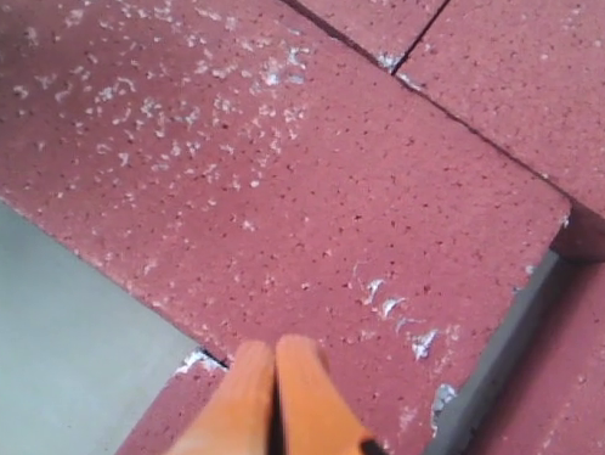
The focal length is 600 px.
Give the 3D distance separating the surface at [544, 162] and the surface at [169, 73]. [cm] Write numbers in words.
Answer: fourteen centimetres
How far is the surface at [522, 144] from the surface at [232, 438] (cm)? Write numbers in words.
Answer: eighteen centimetres
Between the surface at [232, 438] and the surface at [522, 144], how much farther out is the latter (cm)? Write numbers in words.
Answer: fourteen centimetres
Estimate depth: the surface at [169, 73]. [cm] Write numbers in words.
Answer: twenty-two centimetres
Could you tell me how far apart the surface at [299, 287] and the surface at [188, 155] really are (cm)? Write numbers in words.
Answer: six centimetres
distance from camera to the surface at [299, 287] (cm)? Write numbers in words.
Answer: twenty-one centimetres
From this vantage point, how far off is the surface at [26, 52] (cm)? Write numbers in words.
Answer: twenty-one centimetres
